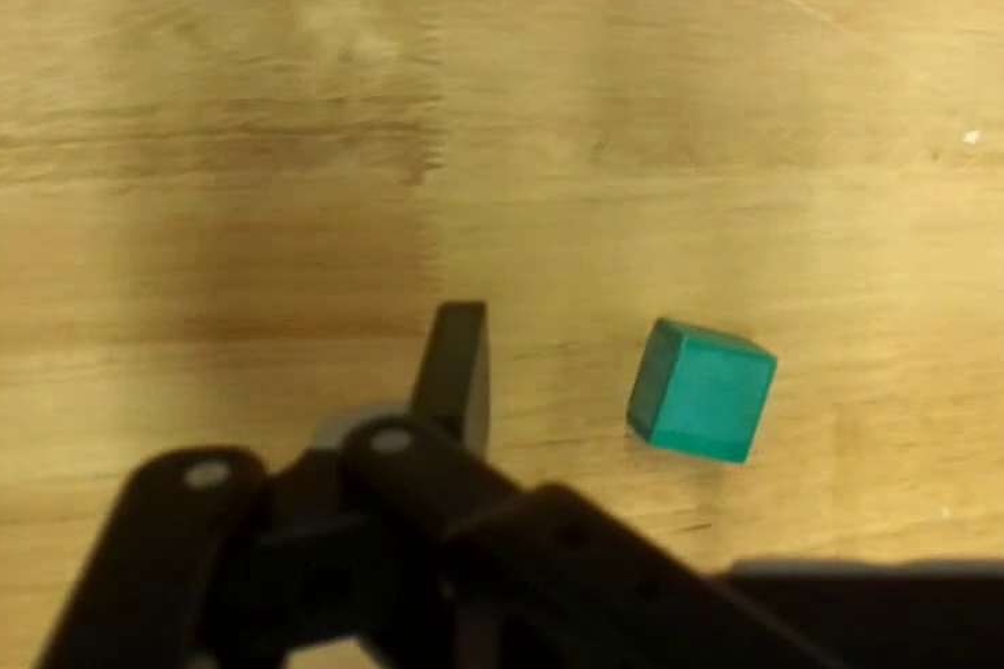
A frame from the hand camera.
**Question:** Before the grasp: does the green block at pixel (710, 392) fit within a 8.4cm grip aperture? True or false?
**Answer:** true

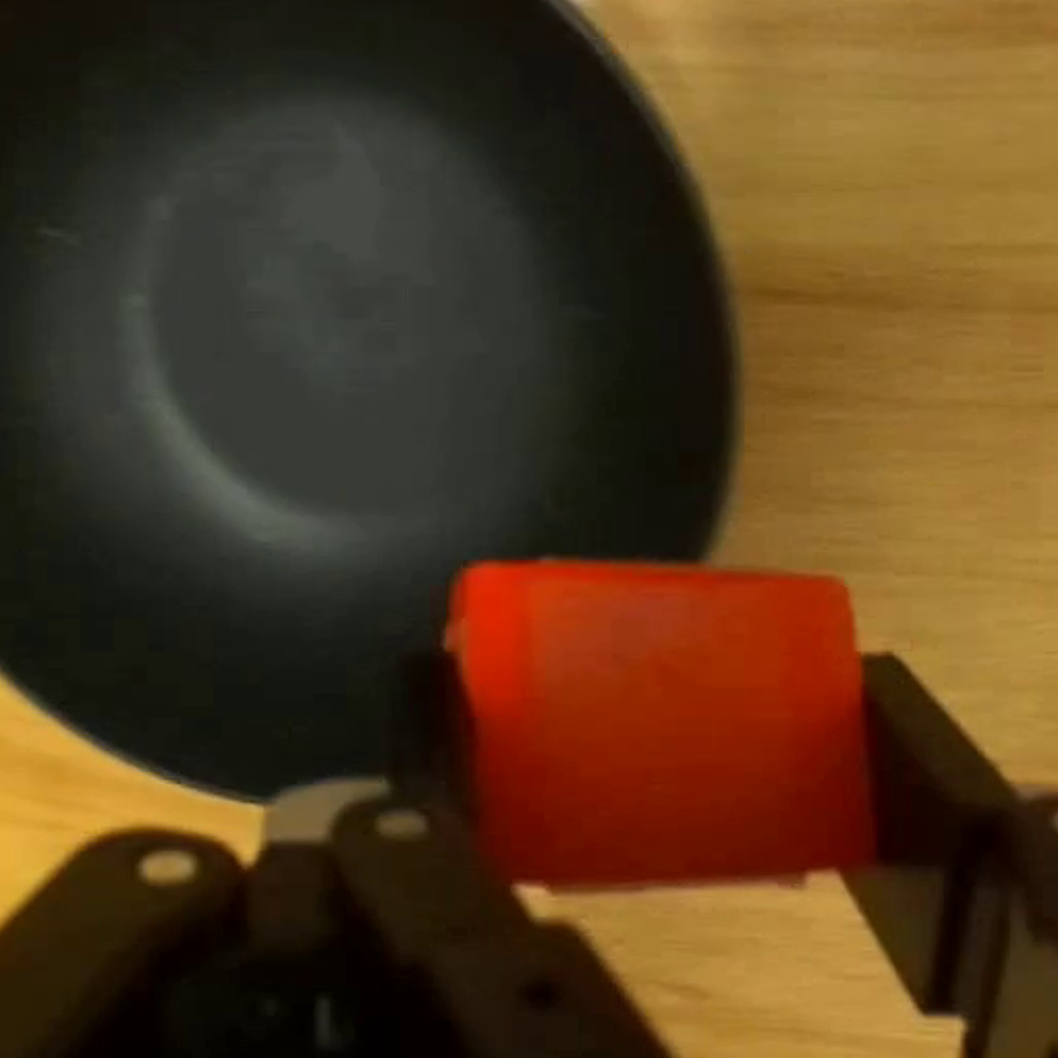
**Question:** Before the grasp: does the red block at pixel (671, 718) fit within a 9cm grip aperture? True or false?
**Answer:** true

